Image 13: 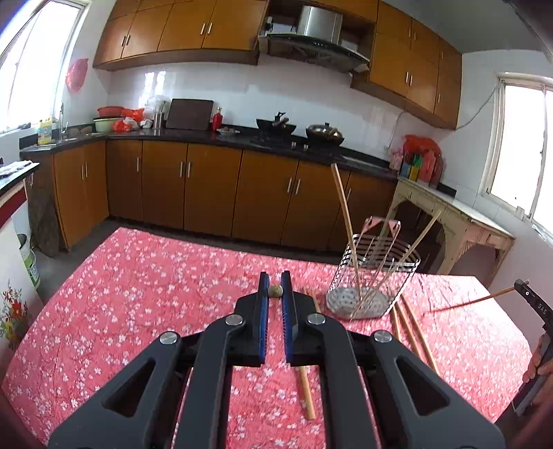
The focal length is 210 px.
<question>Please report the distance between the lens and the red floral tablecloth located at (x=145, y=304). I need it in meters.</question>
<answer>0.27 metres</answer>
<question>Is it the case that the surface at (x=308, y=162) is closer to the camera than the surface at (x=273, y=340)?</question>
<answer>nope</answer>
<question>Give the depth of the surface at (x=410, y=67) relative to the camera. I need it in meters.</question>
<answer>1.17 metres</answer>
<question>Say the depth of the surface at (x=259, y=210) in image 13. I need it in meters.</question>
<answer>1.49 metres</answer>
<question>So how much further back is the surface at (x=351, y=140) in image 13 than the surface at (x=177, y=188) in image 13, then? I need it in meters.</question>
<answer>0.44 metres</answer>
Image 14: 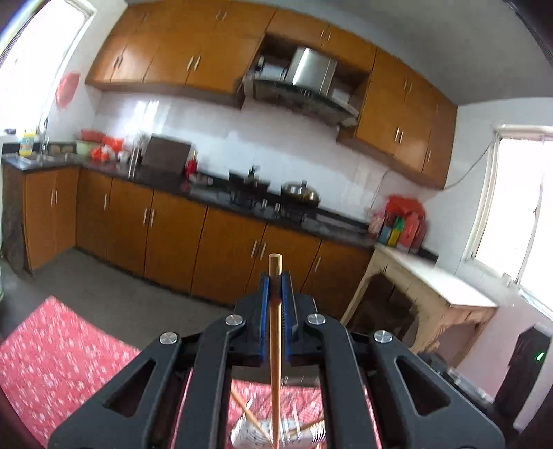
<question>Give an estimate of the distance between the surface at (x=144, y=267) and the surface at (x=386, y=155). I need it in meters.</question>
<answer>2.03 metres</answer>
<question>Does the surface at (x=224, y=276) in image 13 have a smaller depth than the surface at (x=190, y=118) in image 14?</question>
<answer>yep</answer>
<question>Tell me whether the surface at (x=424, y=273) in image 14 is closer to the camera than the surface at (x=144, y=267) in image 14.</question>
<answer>yep</answer>
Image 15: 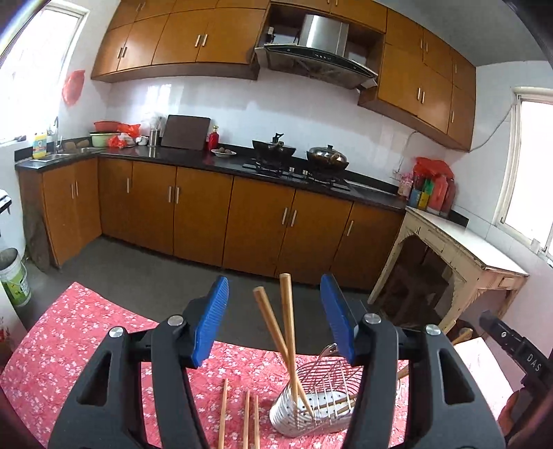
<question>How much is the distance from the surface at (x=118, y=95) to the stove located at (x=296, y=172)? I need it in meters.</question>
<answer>2.03 metres</answer>
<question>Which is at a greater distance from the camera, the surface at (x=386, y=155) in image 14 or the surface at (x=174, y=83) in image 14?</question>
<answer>the surface at (x=386, y=155) in image 14</answer>
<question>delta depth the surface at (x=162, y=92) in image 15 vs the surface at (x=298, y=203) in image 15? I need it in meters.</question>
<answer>0.21 metres</answer>
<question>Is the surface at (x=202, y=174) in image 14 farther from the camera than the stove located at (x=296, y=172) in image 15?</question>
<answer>yep</answer>
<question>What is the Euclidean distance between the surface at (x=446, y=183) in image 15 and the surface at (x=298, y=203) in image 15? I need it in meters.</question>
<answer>1.32 metres</answer>
